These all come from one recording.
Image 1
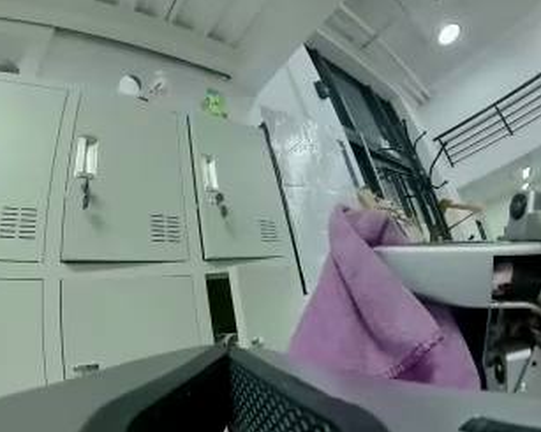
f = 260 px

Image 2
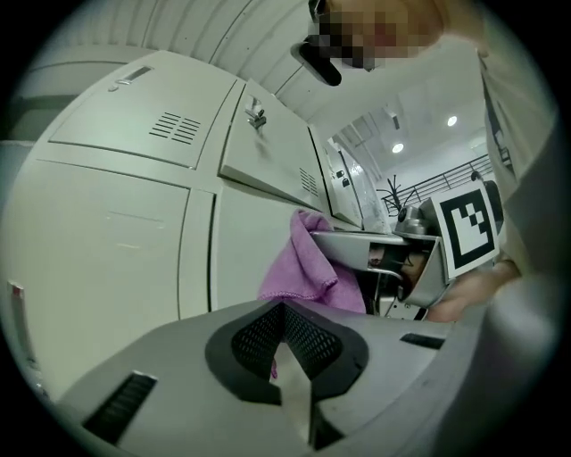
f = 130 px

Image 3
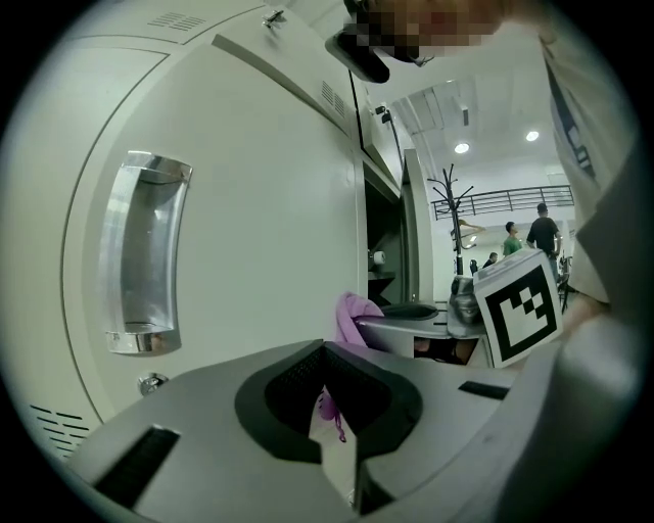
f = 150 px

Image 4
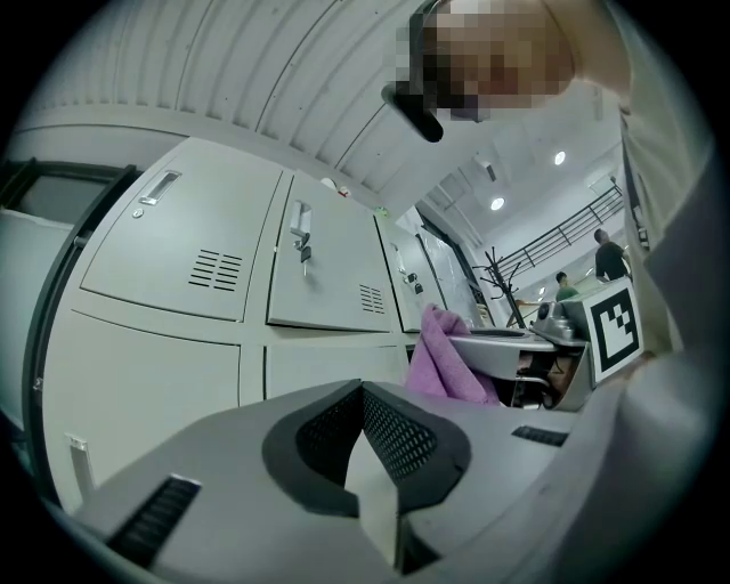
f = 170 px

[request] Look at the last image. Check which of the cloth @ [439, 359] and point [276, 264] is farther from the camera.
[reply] Point [276, 264]
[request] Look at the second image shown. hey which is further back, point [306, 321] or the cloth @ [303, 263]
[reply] The cloth @ [303, 263]
